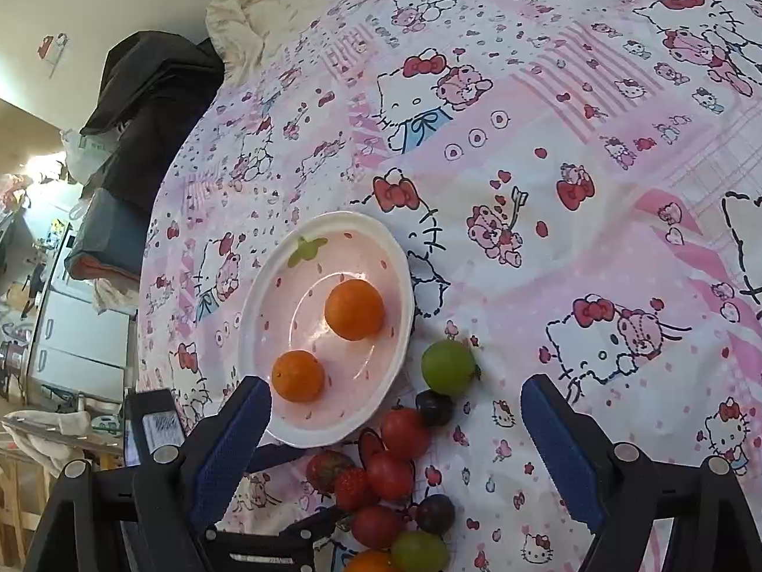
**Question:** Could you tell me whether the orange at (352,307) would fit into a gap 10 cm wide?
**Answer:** Yes.

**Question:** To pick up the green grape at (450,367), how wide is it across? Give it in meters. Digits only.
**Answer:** 0.032

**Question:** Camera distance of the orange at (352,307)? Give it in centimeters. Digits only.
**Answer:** 25.3

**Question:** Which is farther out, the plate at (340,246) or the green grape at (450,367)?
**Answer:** plate

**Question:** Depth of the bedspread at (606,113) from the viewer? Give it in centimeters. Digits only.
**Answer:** 18.7

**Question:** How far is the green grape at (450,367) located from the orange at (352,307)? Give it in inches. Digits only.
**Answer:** 3.4

